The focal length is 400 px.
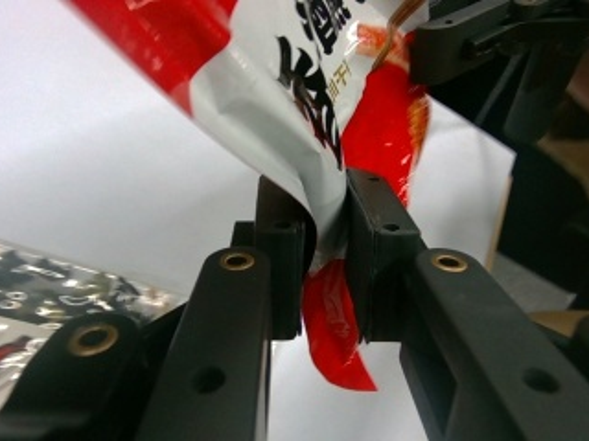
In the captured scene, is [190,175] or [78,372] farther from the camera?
[190,175]

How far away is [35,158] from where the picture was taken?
0.226 meters

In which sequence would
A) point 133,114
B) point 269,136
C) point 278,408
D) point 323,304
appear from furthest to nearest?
point 133,114 → point 278,408 → point 323,304 → point 269,136

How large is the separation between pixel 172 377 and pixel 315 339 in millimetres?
68

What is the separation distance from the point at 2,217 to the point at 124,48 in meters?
0.177

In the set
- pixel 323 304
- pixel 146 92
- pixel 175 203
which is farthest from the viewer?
pixel 146 92

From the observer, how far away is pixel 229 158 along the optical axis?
0.292m

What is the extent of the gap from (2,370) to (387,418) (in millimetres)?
166

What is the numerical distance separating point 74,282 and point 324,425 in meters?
0.129

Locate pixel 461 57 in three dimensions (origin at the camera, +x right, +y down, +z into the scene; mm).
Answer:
(67, -65, 159)

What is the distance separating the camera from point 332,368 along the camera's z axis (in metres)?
0.120

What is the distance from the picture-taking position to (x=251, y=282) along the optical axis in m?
0.072

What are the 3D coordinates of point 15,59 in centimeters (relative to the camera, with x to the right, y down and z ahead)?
(-19.8, -11.4, 28.0)

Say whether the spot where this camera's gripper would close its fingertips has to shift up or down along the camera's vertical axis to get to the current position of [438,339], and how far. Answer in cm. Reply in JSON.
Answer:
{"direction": "down", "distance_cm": 2.4}

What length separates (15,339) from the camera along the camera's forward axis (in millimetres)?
140

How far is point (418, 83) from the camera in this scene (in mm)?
163

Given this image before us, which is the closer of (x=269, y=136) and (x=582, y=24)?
(x=269, y=136)

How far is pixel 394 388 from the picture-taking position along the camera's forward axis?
8.33 inches

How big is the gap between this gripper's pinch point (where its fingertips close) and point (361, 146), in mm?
52

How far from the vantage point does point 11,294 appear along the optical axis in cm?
15.3

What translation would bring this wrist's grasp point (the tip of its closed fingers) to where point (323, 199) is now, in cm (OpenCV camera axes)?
(0.2, 0.0, -1.4)

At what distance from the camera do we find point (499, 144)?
0.551 meters

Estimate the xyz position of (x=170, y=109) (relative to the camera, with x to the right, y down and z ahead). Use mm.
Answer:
(-96, -86, 308)

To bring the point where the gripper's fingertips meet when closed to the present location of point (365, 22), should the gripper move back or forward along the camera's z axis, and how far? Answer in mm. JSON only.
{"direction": "forward", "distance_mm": 32}

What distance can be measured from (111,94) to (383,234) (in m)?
0.277

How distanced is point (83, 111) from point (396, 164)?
0.719ft
